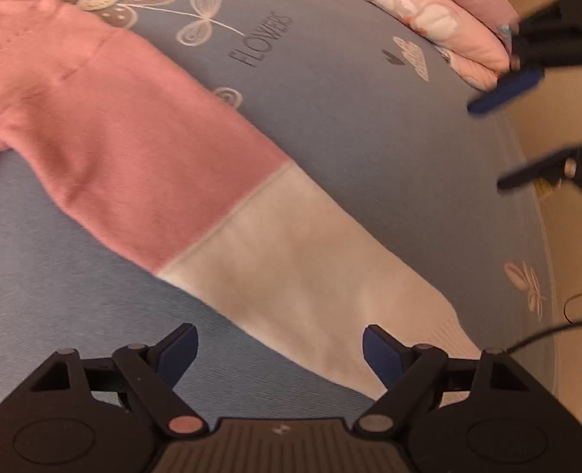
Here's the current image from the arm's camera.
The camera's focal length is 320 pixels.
Operator: Give the depth of the spot at pixel (300, 164) relative to the camera. I need it in millimeters. A rough figure will do.
Robot: That's 247mm.
Operator: What depth would a depth sensor at the camera report for the spot at pixel (532, 124)? I need it in millimeters. A rough figure will do.
Robot: It's roughly 1065mm from the lens.
Operator: Would the spot at pixel (437, 188) be more than 600mm from the camera in this shot?
Robot: no
Operator: The spot at pixel (453, 325) or the spot at pixel (458, 69), farther from camera?
Robot: The spot at pixel (458, 69) lies farther out.
Operator: What's the camera depth reading for the spot at pixel (14, 140)? I need it in millimeters. A rough figure will do.
Robot: Its depth is about 149mm.
